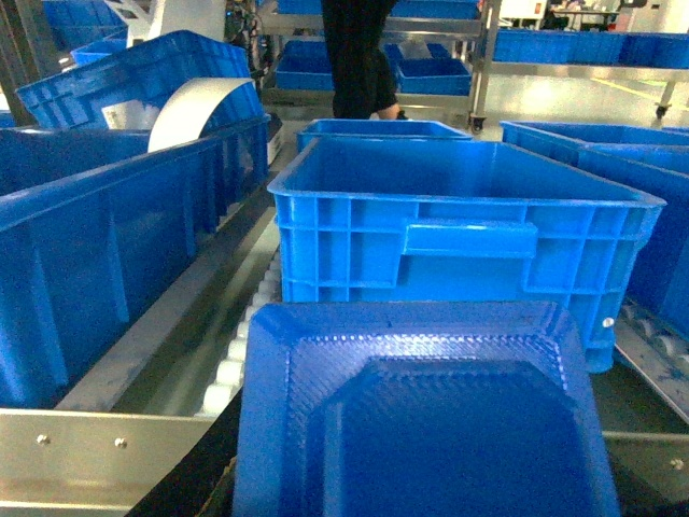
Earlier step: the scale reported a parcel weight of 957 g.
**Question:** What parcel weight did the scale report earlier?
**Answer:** The scale reported a parcel weight of 957 g.

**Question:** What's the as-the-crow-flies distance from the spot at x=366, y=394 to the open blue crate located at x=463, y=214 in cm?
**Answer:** About 28.1 cm, straight-line.

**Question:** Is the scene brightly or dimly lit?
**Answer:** Brightly lit

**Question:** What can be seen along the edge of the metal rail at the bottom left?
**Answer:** The metal rail has small round fastener heads on it.

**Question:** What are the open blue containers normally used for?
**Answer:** Holding and moving items

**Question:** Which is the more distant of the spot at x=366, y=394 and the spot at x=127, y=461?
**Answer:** The spot at x=127, y=461 is further away.

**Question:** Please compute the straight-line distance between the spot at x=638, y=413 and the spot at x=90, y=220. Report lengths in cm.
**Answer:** 49.7 cm

